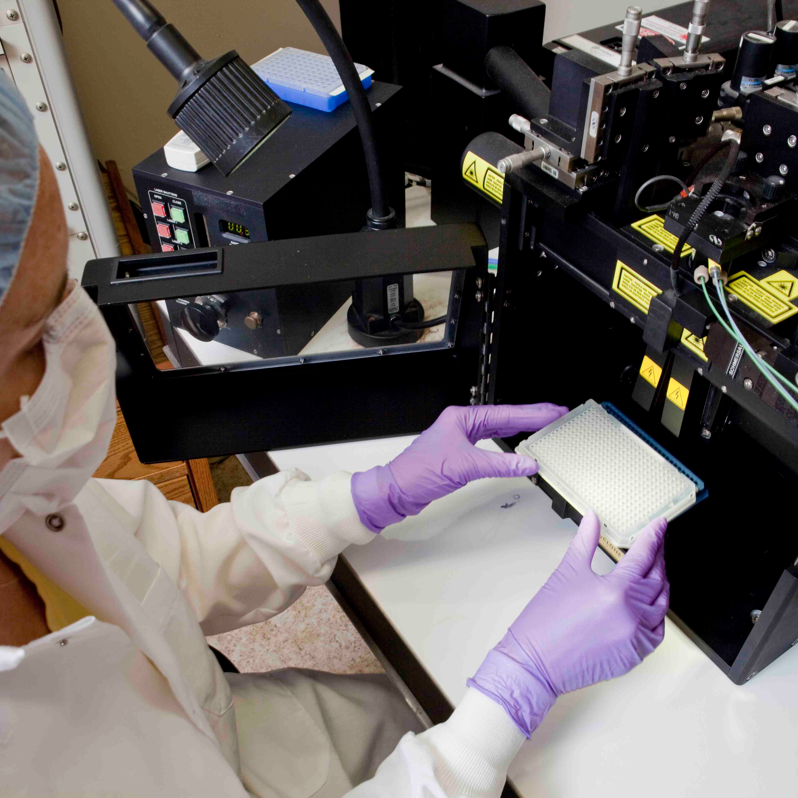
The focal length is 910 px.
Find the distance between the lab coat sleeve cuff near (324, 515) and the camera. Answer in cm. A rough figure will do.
72
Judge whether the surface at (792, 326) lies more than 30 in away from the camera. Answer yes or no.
no
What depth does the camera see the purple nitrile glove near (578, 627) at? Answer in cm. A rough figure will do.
63
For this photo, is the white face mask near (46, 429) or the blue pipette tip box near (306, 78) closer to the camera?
white face mask
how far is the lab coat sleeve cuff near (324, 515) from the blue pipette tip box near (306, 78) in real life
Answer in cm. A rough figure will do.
50
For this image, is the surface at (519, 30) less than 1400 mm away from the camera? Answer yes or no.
yes
